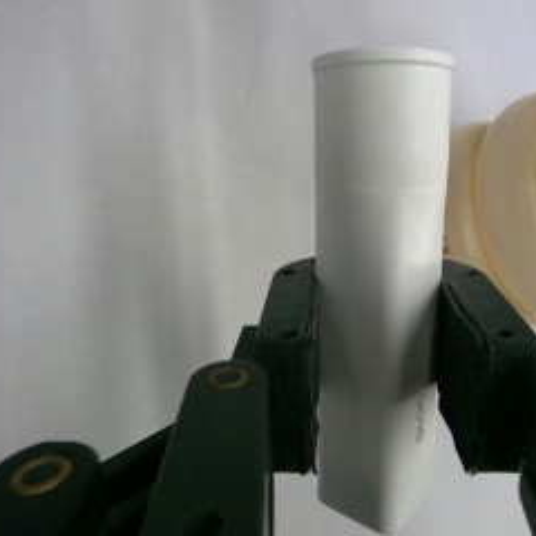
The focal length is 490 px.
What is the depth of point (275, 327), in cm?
7.7
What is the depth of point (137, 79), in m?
0.15
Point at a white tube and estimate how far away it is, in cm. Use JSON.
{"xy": [380, 224], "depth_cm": 8.2}
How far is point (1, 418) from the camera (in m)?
0.11
